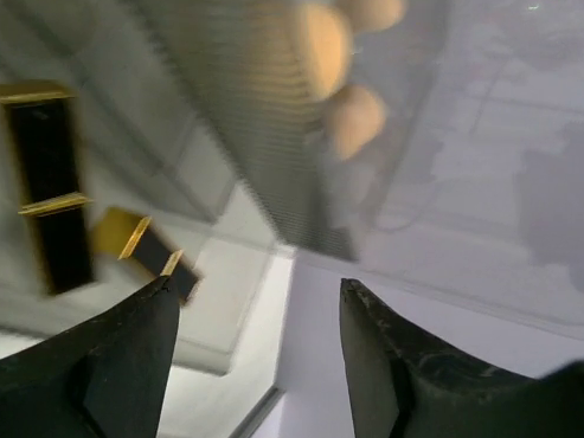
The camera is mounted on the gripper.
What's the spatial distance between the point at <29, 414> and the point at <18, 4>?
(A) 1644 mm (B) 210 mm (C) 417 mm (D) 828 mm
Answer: B
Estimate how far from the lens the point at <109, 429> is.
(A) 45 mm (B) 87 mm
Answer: B
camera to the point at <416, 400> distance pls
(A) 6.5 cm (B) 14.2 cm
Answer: A
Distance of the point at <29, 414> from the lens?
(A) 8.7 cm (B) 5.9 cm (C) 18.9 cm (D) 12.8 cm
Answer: B
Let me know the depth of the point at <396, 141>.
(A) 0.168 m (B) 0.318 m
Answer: B
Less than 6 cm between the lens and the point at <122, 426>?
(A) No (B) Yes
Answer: A
